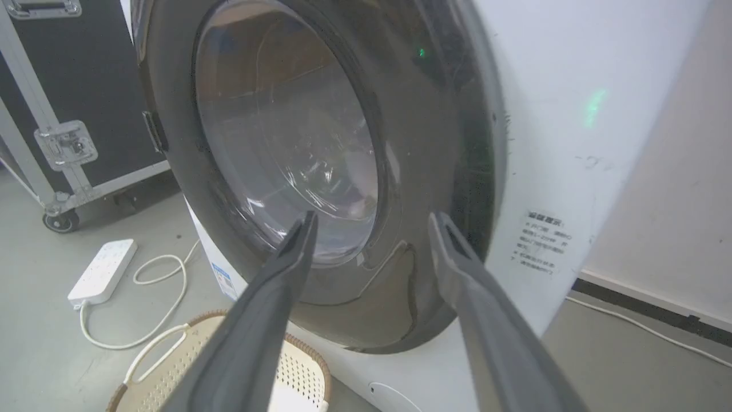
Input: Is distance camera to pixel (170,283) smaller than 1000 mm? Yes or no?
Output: yes
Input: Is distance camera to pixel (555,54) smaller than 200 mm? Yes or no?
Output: yes
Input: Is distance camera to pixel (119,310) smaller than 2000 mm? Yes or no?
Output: yes
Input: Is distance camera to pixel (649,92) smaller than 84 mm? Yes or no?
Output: no
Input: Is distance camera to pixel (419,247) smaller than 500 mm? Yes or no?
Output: yes
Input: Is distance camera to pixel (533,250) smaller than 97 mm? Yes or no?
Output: no
